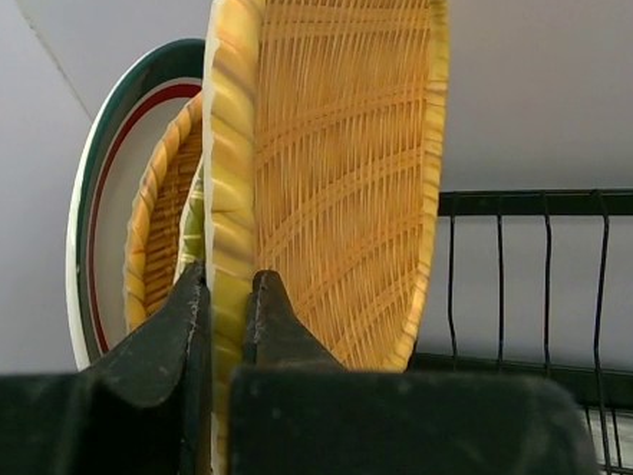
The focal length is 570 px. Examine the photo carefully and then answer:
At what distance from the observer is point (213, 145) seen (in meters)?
0.113

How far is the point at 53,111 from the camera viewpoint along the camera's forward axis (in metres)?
0.322

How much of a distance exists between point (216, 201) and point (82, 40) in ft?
0.799

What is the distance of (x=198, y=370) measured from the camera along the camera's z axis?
0.271 feet

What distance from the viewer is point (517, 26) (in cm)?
25.6

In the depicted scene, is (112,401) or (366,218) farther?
(366,218)

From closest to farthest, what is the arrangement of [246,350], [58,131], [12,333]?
1. [246,350]
2. [12,333]
3. [58,131]

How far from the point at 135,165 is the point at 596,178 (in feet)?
0.767

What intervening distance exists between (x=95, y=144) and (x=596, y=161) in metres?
0.244

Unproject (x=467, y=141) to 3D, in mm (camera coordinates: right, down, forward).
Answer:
(80, -52, 308)

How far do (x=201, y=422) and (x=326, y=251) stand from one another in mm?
126

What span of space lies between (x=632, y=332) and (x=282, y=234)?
1.007ft

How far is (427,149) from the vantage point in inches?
11.17

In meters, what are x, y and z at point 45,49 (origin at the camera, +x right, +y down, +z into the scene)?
(-0.159, -0.111, 0.312)

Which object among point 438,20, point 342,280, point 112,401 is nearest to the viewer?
point 112,401

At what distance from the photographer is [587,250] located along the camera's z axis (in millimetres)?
340

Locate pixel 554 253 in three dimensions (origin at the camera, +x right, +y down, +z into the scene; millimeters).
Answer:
(141, 9, 350)

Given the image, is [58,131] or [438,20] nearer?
[438,20]

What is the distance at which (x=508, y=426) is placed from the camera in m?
0.033

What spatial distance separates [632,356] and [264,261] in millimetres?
339

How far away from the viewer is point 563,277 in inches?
14.30

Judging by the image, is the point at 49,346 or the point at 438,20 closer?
the point at 438,20

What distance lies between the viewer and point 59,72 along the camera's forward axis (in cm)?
32.3
